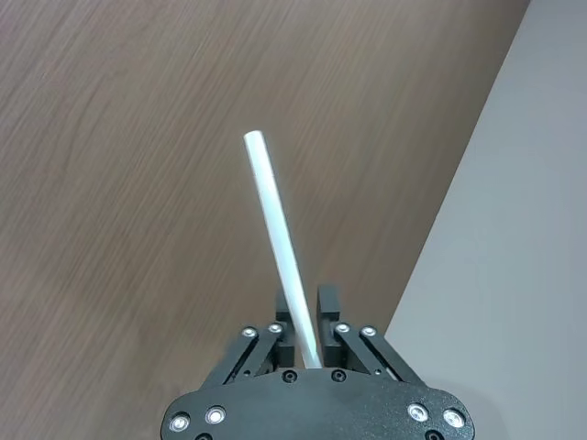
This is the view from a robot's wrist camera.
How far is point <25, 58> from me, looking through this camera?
Maybe 8.9 inches.
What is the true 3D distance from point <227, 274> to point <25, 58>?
About 10.3 inches.
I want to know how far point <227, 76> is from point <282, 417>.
Just about 11.9 inches.
